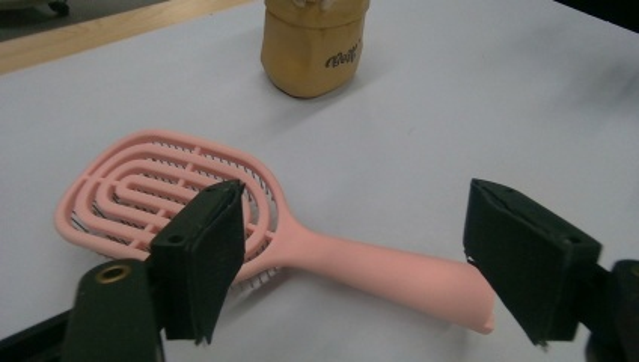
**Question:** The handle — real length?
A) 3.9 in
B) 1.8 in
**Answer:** A)

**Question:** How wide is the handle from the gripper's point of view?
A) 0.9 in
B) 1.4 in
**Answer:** A)

